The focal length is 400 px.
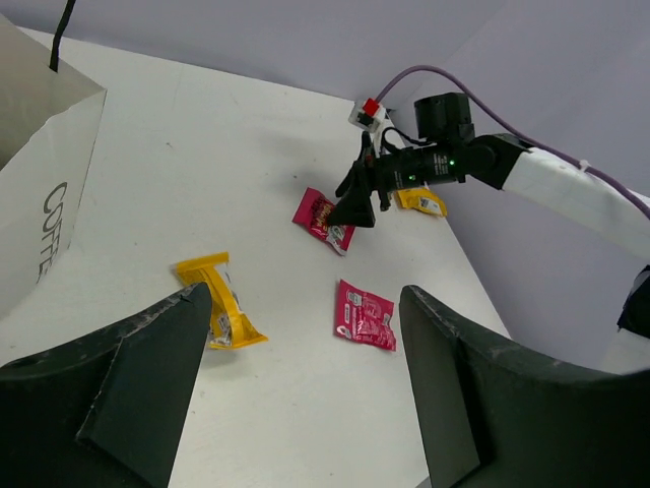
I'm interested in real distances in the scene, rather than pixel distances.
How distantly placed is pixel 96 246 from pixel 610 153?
0.84 metres

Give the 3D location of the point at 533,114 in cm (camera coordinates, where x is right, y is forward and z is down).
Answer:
(43.6, 79.5, -26.9)

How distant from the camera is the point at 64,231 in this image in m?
0.34

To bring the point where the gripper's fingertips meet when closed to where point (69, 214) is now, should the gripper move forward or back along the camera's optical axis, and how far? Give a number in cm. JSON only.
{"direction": "forward", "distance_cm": 17.6}

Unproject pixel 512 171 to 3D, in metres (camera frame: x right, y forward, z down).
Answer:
(0.237, 0.481, -0.093)

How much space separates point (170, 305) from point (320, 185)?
586 mm

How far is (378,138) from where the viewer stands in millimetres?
568

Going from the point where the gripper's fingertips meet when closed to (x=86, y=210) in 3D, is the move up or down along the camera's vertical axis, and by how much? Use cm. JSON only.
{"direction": "up", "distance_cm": 5.7}

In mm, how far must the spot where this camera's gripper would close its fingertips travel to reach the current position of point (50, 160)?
188

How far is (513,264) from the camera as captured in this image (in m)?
0.86

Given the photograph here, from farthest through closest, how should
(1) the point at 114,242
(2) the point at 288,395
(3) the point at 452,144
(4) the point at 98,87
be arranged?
(3) the point at 452,144 > (2) the point at 288,395 > (1) the point at 114,242 > (4) the point at 98,87

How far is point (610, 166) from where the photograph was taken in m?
0.71

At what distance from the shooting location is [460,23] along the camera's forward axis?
82.0cm

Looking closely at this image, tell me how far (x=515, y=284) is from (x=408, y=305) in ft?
2.71

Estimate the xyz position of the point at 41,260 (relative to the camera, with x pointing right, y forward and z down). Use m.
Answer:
(-0.225, 0.321, 0.010)

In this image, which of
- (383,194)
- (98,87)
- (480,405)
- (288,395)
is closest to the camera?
(480,405)

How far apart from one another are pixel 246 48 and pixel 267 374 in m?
0.53

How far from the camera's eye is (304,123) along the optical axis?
2.470 feet

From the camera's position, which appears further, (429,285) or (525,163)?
(429,285)

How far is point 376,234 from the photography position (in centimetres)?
71.7

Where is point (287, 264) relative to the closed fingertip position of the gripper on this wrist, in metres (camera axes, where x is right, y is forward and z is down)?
(-0.036, 0.414, 0.007)

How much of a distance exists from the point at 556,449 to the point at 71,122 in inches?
10.78

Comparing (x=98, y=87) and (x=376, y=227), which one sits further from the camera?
(x=376, y=227)

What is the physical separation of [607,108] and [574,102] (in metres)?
0.06

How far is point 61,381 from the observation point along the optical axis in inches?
2.59

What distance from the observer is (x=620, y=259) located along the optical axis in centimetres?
71.9

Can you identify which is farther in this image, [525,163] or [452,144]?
[452,144]
